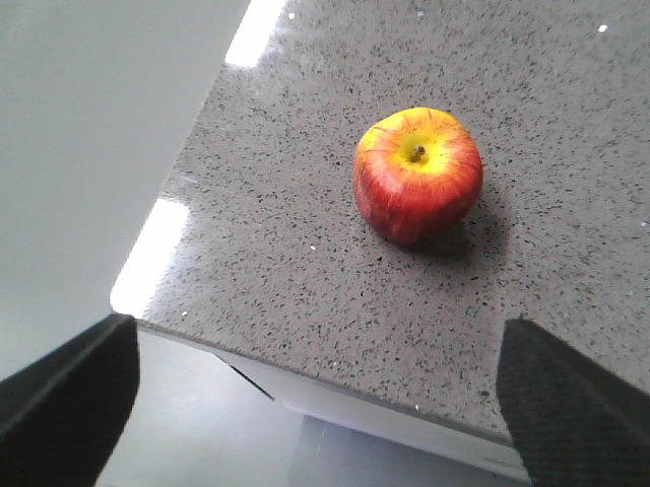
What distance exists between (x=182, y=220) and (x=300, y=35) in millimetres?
169

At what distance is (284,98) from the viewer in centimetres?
35.0

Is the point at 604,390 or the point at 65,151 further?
the point at 65,151

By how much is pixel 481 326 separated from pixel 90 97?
1.432 metres

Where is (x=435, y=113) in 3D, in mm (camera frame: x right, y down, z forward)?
(58, -60, 269)

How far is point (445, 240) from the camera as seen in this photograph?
30.4 centimetres

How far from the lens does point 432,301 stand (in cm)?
28.9

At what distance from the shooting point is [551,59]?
367 millimetres

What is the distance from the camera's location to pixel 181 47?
59.12 inches

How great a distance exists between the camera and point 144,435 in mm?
1076

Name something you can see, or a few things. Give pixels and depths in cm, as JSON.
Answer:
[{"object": "worktop", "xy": [304, 264], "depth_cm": 29.9}, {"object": "apple", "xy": [418, 171], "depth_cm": 25.7}]

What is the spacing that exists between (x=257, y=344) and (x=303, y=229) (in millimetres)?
74

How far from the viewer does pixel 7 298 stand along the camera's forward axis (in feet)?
3.933

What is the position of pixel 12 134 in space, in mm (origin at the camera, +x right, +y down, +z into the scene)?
(-852, -249, 1381)

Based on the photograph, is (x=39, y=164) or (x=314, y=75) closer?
(x=314, y=75)

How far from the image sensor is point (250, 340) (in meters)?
0.280

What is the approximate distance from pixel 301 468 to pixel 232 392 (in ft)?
0.703
